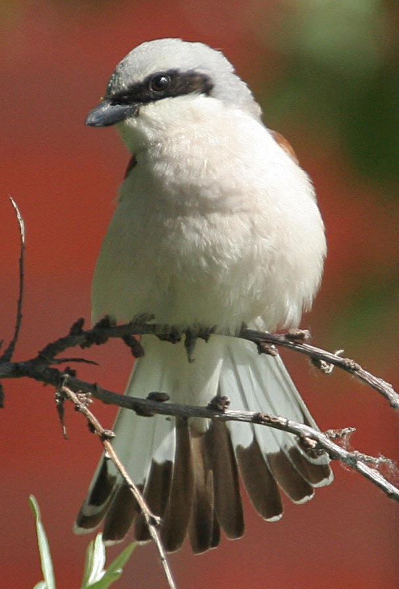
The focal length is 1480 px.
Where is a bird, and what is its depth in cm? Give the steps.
Pixel: (192, 279)
Opposite edges: (196, 42), (204, 551)
Size in pixels = √((204 - 196)² + (551 - 42)²) = 509 px
Real size ≈ 15.8 cm
Depth = focal length × real size / size in pixels = 1480 × 15.8 / 509 = 45.9 cm
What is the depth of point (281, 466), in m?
0.51
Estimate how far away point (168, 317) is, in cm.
45.1
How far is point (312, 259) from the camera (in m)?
0.46
